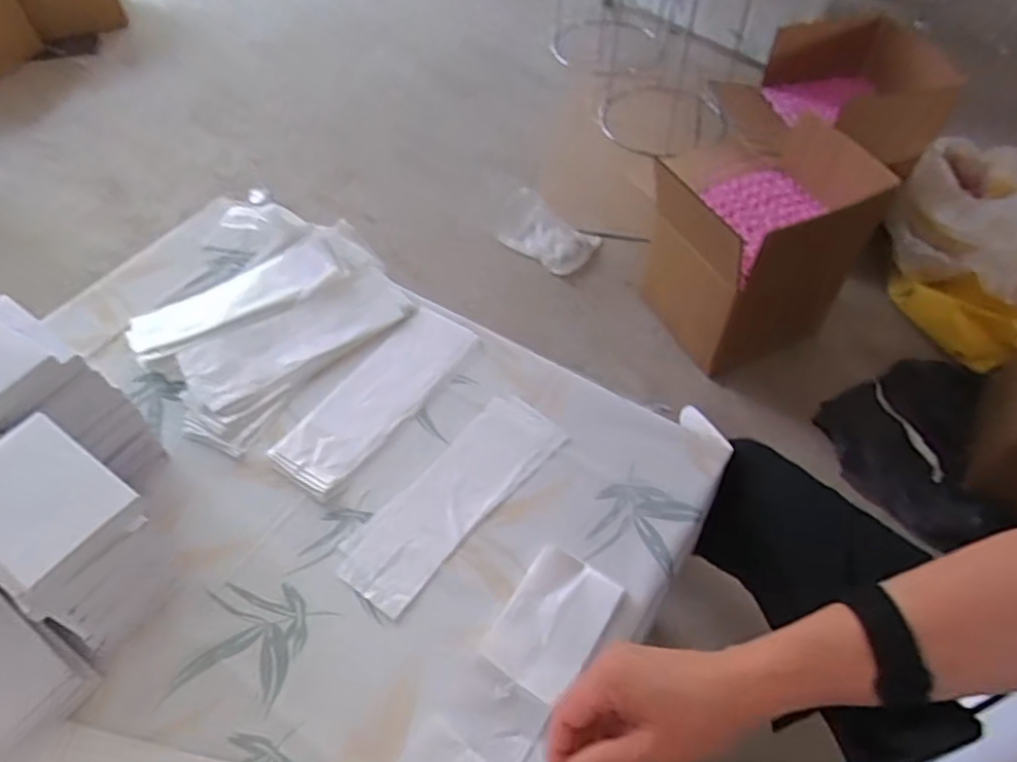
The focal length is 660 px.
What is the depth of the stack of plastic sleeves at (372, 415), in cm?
72.4
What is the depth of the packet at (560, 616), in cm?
58.4
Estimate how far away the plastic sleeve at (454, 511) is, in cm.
66.8
